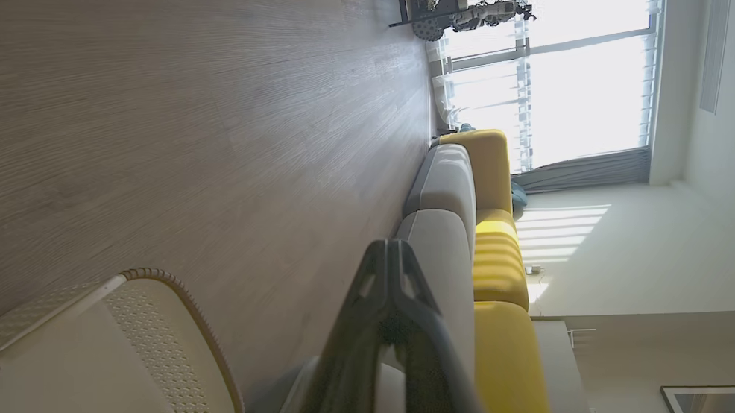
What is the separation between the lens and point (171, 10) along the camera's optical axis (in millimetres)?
654

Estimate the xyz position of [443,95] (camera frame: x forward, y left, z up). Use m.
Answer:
(3.845, -0.803, 1.190)

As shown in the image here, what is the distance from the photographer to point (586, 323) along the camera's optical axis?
7.271 ft

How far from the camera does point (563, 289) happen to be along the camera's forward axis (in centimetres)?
246.5

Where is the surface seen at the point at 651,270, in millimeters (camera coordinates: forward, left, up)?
(2447, -2051, -469)

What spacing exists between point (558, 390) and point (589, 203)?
2.41 metres

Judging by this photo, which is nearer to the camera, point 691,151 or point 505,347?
point 505,347

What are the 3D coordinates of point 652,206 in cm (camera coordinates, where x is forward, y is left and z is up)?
(322.9, -271.7, -0.3)

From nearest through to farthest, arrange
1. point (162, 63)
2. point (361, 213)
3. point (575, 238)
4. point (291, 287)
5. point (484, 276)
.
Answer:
1. point (162, 63)
2. point (291, 287)
3. point (361, 213)
4. point (484, 276)
5. point (575, 238)

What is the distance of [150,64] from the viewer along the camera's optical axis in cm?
60.5

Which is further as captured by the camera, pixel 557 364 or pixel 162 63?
pixel 557 364

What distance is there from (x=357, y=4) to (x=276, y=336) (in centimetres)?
146.4

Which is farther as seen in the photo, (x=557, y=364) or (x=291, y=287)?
(x=557, y=364)

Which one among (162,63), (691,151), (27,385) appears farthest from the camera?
(691,151)

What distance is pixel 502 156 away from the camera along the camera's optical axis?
9.840 ft

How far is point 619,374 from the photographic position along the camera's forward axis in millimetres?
2059

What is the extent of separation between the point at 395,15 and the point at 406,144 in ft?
2.85

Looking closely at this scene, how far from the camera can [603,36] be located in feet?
10.96

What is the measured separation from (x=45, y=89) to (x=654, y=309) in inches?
112.94

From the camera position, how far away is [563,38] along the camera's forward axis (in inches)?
135.29

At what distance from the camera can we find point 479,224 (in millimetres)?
2847

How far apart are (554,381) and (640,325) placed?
0.83 metres

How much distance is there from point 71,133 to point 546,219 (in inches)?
142.26
